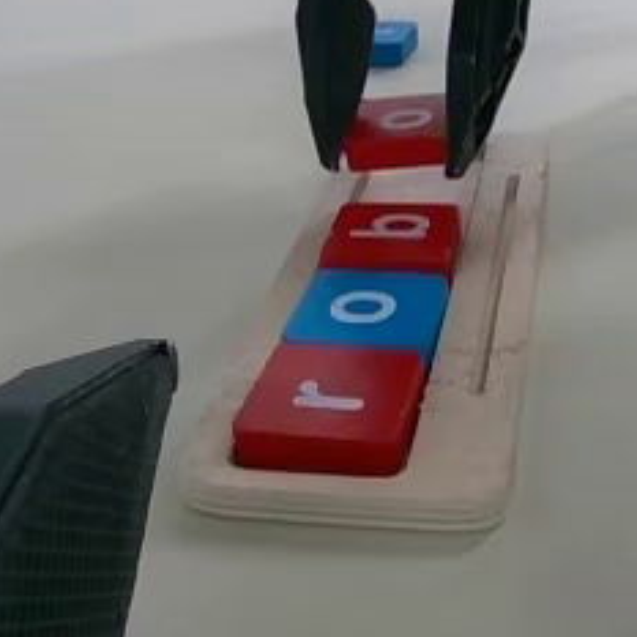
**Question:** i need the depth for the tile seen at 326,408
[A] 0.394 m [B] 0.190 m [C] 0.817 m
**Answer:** B

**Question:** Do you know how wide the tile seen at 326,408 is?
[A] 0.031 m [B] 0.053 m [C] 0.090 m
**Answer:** A

